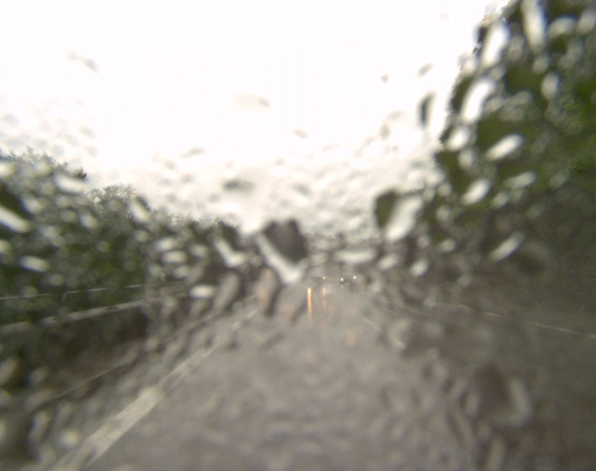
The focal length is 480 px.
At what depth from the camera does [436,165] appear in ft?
240

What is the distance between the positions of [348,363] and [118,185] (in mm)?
54517

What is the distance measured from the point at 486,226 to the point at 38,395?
20202mm

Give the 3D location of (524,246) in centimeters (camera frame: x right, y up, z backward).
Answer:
(822, -49, -1762)

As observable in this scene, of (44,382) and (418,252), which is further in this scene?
(418,252)

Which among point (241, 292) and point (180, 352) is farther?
point (241, 292)

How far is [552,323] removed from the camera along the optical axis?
12883 mm

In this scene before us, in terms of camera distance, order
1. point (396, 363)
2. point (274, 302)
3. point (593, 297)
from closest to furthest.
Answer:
1. point (396, 363)
2. point (593, 297)
3. point (274, 302)

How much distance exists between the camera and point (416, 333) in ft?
38.3

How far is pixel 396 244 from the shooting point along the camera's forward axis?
49090mm

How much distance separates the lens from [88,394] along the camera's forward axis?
6078mm

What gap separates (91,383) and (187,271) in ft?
169

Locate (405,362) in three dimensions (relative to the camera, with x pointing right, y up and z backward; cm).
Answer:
(191, -230, -850)

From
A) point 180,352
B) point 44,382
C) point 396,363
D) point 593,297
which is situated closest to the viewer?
point 44,382

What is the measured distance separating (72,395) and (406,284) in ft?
106

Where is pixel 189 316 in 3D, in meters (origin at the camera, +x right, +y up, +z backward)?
(-3.39, -2.57, -14.76)

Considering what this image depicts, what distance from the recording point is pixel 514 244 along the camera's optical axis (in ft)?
60.6

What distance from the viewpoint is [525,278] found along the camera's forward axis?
16.6 metres

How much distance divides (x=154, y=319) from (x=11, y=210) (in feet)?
67.4

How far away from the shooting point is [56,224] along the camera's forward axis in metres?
31.0

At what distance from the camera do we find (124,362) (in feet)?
26.7

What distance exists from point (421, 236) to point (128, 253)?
72.2 ft

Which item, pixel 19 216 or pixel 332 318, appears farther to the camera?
pixel 19 216
